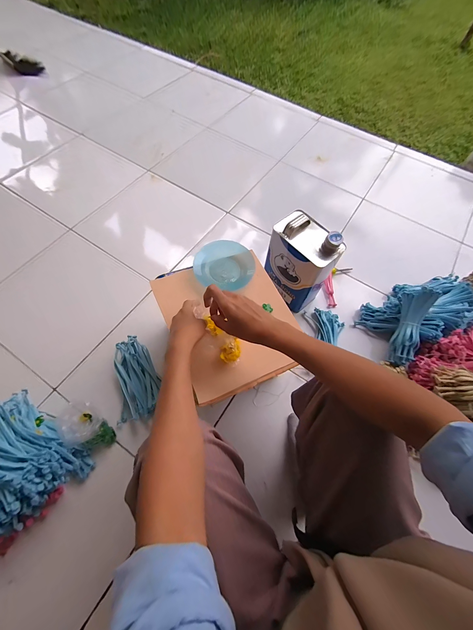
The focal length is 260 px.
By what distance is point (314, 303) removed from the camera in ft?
2.65

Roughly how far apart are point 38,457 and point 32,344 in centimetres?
34.8

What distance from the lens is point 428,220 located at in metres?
1.24

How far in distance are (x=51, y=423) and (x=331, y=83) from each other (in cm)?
247.9

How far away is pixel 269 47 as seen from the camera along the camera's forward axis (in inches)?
74.86

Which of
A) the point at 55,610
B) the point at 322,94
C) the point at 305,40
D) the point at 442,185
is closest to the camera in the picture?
the point at 55,610

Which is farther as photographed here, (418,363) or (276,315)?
(418,363)

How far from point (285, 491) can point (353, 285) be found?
2.154ft

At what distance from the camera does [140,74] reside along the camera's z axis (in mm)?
1601

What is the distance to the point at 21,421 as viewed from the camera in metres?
0.56

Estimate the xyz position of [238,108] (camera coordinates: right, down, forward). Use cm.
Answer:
(1.1, -110.3, 138.4)

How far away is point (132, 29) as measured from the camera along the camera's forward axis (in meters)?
1.91

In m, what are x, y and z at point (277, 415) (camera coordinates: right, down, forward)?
(0.106, 0.258, 0.667)

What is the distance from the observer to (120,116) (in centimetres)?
160.9

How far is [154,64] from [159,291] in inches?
69.27

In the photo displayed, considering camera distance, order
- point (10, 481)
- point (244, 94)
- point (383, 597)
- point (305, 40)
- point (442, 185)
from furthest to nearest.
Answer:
point (305, 40), point (244, 94), point (442, 185), point (10, 481), point (383, 597)

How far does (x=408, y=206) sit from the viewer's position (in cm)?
127.5

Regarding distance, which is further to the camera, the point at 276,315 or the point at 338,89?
the point at 338,89

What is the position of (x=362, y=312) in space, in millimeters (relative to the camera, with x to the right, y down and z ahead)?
(378, -6, 777)

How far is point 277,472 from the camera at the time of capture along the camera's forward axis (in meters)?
0.62

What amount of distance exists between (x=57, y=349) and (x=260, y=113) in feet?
4.83

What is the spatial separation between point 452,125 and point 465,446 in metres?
2.31

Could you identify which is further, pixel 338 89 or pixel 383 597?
pixel 338 89
